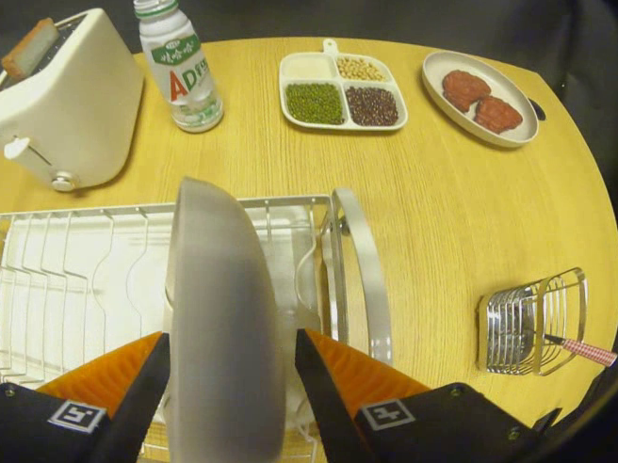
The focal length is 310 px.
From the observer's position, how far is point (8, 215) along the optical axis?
0.666 ft

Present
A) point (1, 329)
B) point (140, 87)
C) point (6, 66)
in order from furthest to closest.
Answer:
point (140, 87) > point (1, 329) > point (6, 66)

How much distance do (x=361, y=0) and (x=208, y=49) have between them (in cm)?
33.2

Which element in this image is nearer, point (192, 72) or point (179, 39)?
point (179, 39)

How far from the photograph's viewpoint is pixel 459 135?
0.364m

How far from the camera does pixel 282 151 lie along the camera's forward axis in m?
0.335

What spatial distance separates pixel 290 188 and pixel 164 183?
5.45 inches

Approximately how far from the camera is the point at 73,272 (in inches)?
9.80

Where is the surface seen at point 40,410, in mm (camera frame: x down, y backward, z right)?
(60, -45, -68)

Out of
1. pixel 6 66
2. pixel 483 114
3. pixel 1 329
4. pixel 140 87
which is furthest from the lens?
pixel 483 114

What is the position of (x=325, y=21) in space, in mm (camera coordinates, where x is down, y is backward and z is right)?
(-476, -483, 64)

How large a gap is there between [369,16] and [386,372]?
2.225ft

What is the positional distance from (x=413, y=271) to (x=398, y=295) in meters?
0.031

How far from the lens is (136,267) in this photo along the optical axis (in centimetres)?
25.6

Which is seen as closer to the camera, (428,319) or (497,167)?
(428,319)

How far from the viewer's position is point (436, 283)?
0.288 metres

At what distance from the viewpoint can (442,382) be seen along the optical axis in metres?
0.249

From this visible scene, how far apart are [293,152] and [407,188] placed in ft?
0.442

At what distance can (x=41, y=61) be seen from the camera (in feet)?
0.548

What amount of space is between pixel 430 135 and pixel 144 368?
0.397 meters

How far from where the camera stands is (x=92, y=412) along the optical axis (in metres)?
0.055

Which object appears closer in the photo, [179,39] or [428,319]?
[179,39]

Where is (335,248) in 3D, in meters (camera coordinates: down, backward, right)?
(0.014, -0.221, 0.020)
